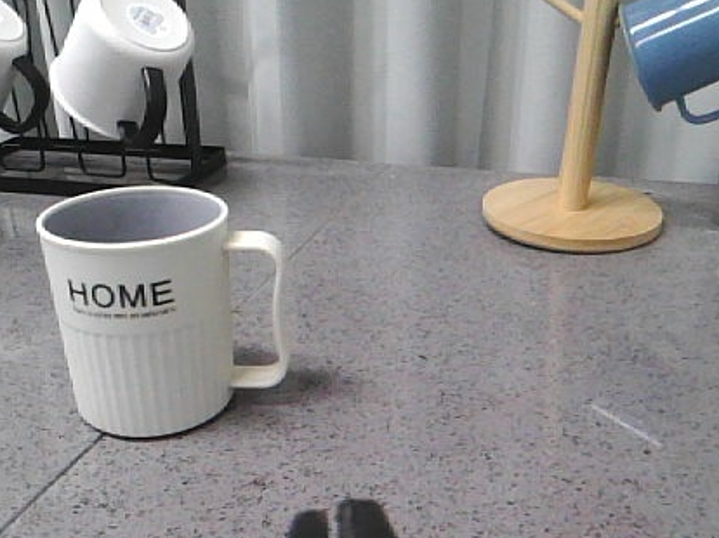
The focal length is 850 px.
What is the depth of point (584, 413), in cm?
40.6
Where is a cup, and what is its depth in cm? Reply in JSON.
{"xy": [138, 255], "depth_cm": 34.5}
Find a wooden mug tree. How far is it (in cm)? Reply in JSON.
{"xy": [568, 212], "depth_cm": 61.9}
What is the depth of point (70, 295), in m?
0.36
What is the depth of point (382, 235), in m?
0.62
